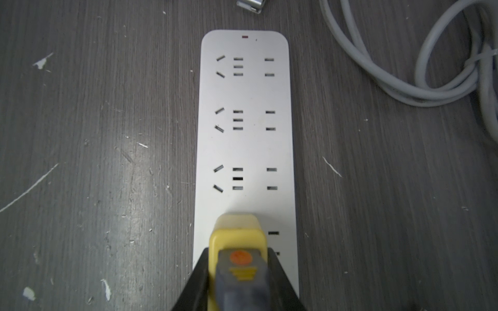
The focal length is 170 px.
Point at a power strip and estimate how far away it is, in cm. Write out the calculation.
Pixel: (244, 179)
Edge pixels: (196, 162), (293, 162)
Apparent size = 293 - 196 = 97 px
Actual size ≈ 7.1 cm
Distance = focal length * actual size / apparent size = 170 * 7.1 / 97 = 12.4 cm
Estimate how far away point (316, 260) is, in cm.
14.4
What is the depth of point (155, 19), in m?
0.176
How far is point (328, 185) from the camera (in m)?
0.154
